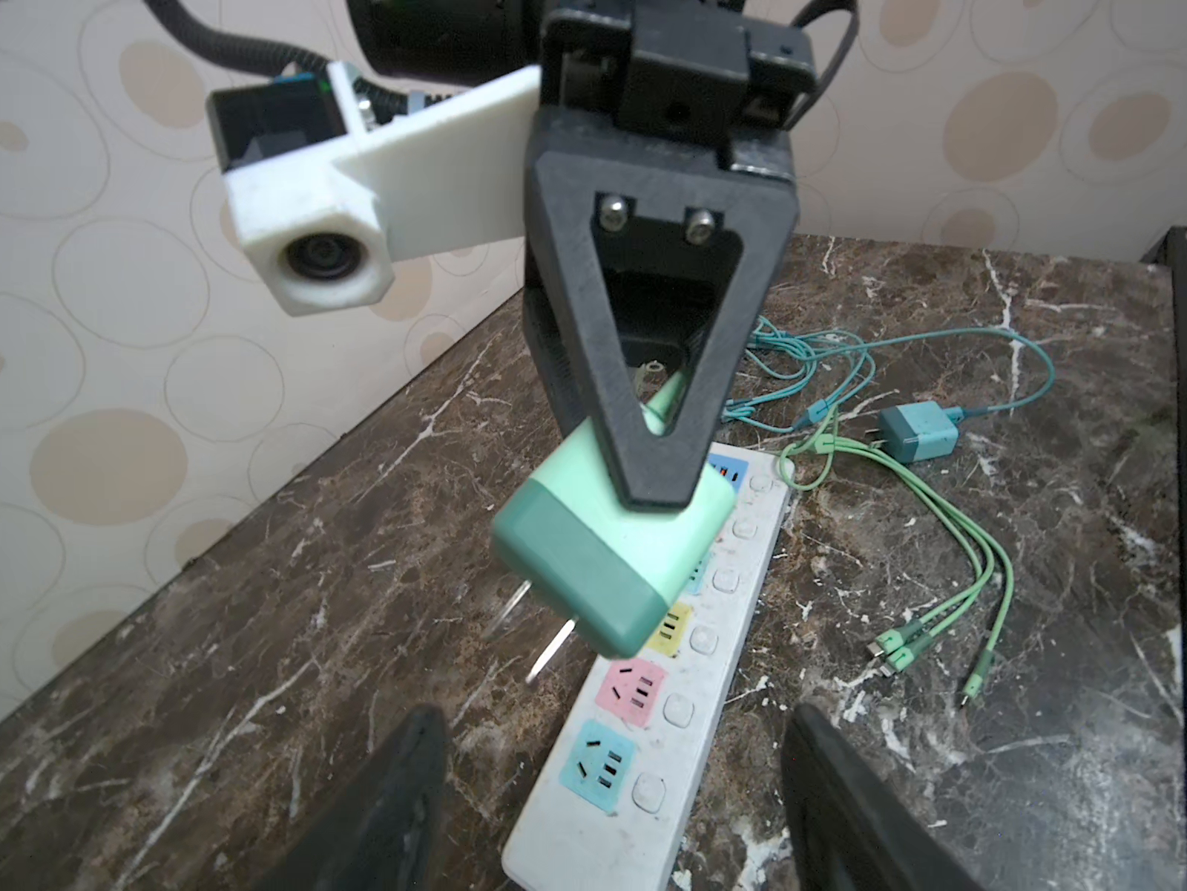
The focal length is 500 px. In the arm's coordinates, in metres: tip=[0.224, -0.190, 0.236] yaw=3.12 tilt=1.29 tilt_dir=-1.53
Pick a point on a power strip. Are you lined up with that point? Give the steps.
Power strip: at (602, 821)
Going straight down, the gripper lands: below the image
Error right in the image ~ -0.052 m
Error up in the image ~ 0.027 m
Image right, in the arm's axes = (cos(yaw), sin(yaw)) = (cos(3.12), sin(3.12)) = (-1.000, 0.022)
Image up, in the arm's axes = (-sin(yaw), cos(yaw)) = (-0.022, -1.000)
Move = error right * image right + error up * image up = -0.052 * (-1.000, 0.022) + 0.027 * (-0.022, -1.000) = (0.051, -0.028) m
New position = tip + move = (0.224, -0.190) + (0.051, -0.028) = (0.275, -0.218) m
Length of the move = sqrt(0.051**2 + (-0.028)**2) = 0.058 m
Lined up (within 0.02 m)? 0.058 >= 0.02, so no
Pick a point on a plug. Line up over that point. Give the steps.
Plug: at (918, 431)
Going straight down, the gripper lands: below the image
Error right in the image ~ 0.198 m
Error up in the image ~ 0.252 m
Image right, in the arm's axes = (cos(yaw), sin(yaw)) = (cos(3.12), sin(3.12)) = (-1.000, 0.022)
Image up, in the arm's axes = (-sin(yaw), cos(yaw)) = (-0.022, -1.000)
Move = error right * image right + error up * image up = 0.198 * (-1.000, 0.022) + 0.252 * (-0.022, -1.000) = (-0.204, -0.248) m
New position = tip + move = (0.224, -0.190) + (-0.204, -0.248) = (0.020, -0.438) m
Length of the move = sqrt((-0.204)**2 + (-0.248)**2) = 0.321 m
Lined up before moving (within 0.02 m)? 0.321 >= 0.02, so no
